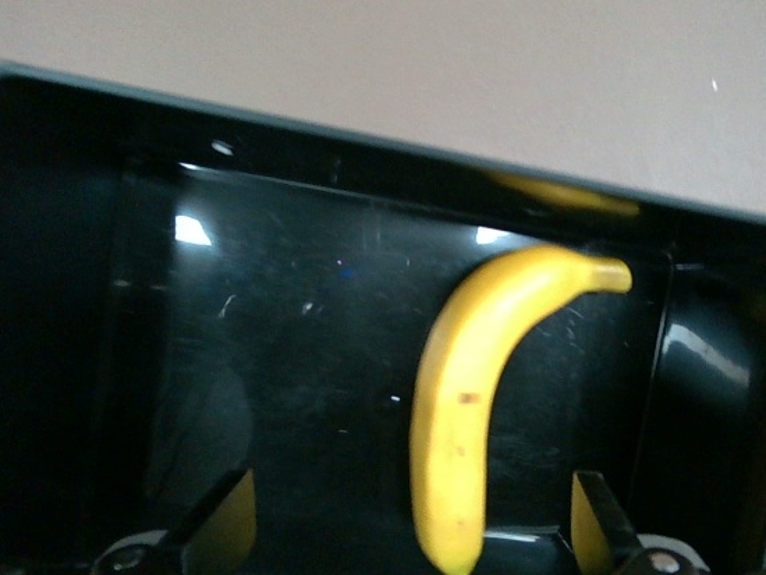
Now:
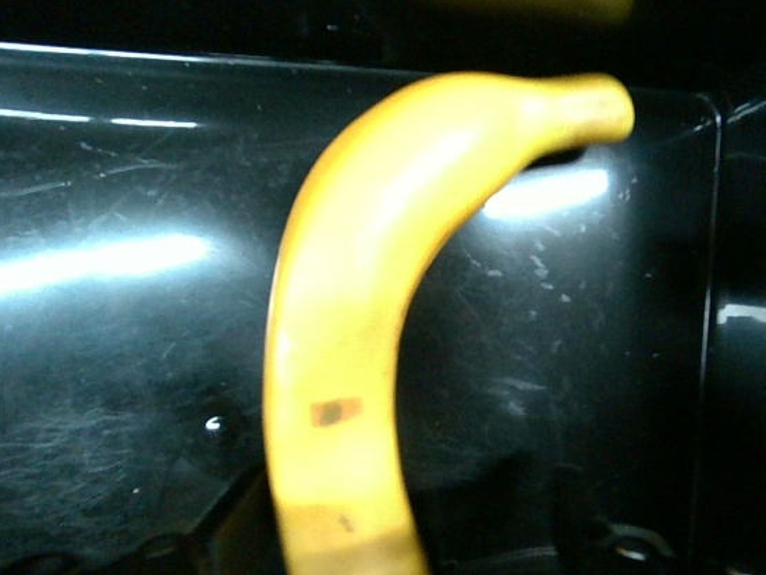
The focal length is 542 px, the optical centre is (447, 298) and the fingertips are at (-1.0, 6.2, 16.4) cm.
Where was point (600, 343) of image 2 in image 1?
[597, 377]
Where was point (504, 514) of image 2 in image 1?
[533, 462]
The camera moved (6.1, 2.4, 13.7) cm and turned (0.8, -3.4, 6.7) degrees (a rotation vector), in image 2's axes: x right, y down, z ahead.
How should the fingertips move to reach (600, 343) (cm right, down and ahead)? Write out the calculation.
Match in image 1: (597, 377)
Lens distortion: small
Corrected for the turn = (597, 377) rotated by (-0.8, 3.4, -6.7) degrees = (641, 366)
Parallax in x = 641 - 600 = 41 px
Pixels from centre = 641 - 447 = 194 px
Depth = (focal length * move right - pixels from centre * move ahead) / parallax = (542 * 6.1 - 194 * 13.7) / 41 = (3306.2 - 2657.8) / 41 = 648.4 / 41 = 15.8 cm
Right of the camera = (x - centre x) * depth / focal length = (600 - 447) * 15.8 / 542 = 4.5 cm
Down from the camera = (y - centre y) * depth / focal length = (343 - 298) * 15.8 / 542 = 1.3 cm
Offset = (right, down, depth) - fingertips = (4.5, 1.3, 15.8) - (-1.0, 6.2, 16.4) = (5.5, -4.9, -0.6) cm
Between the fingers? no
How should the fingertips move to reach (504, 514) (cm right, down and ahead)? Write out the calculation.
Match in image 1: (533, 462)
Lens distortion: small
Corrected for the turn = (533, 462) rotated by (-0.8, 3.4, -6.7) degrees = (586, 459)
Parallax in x = 586 - 504 = 82 px
Pixels from centre = 586 - 447 = 139 px
Depth = (focal length * move right - pixels from centre * move ahead) / parallax = (542 * 6.1 - 139 * 13.7) / 82 = (3306.2 - 1904.3) / 82 = 1401.9 / 82 = 17.1 cm
Right of the camera = (x - centre x) * depth / focal length = (504 - 447) * 17.1 / 542 = 1.8 cm
Down from the camera = (y - centre y) * depth / focal length = (514 - 298) * 17.1 / 542 = 6.8 cm
Offset = (right, down, depth) - fingertips = (1.8, 6.8, 17.1) - (-1.0, 6.2, 16.4) = (2.8, 0.6, 0.7) cm
Between the fingers? maybe
